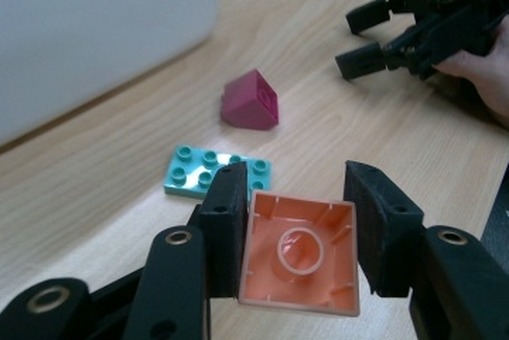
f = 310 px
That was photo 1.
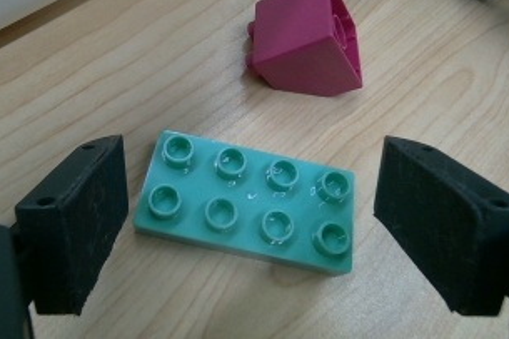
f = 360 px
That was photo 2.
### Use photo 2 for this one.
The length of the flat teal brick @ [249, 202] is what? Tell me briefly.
6.2 centimetres or so.

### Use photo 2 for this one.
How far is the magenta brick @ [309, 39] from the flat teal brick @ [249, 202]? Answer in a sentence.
It comes to 5.5 centimetres.

